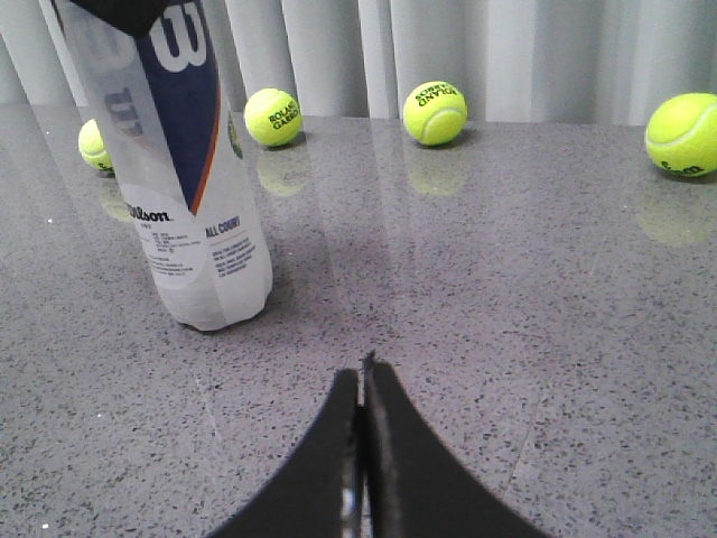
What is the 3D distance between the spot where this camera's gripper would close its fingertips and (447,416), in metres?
0.168

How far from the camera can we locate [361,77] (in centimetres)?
73.9

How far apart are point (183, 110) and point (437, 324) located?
0.612ft

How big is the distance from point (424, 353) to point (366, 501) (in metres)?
0.223

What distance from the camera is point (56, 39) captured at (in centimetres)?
95.2

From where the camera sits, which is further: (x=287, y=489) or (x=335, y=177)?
(x=335, y=177)

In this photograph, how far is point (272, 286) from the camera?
15.65 inches

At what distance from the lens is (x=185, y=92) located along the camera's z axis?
0.271 meters

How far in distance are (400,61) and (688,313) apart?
47.2 centimetres

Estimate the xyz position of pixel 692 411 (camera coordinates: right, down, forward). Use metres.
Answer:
(0.156, 0.072, 0.256)

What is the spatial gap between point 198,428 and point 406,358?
0.384ft

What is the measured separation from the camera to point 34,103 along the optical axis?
1058 millimetres

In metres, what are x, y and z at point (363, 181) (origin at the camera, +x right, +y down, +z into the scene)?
(0.009, -0.074, 0.545)

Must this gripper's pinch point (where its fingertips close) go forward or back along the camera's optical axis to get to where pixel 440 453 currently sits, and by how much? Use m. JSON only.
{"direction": "back", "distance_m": 0.037}

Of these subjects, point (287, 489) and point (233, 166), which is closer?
point (287, 489)

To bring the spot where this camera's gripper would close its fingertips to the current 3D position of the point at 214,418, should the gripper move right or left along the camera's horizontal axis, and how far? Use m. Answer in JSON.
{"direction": "left", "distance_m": 0.077}

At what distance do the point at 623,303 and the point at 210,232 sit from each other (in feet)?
0.807

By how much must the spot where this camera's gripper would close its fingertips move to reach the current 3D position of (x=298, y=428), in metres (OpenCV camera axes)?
(-0.031, 0.055, 0.162)

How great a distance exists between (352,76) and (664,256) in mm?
492

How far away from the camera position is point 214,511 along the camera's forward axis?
24.4 centimetres

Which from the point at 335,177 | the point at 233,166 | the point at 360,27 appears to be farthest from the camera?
the point at 360,27

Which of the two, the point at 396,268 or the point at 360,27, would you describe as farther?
the point at 360,27

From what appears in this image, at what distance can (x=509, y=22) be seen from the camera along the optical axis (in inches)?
23.53

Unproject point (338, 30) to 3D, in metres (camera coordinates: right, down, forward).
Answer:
(-0.021, -0.290, 0.716)

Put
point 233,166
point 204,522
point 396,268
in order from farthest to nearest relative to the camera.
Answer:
1. point 396,268
2. point 233,166
3. point 204,522

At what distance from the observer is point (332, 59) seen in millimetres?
737

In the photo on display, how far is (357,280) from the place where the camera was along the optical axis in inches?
15.32
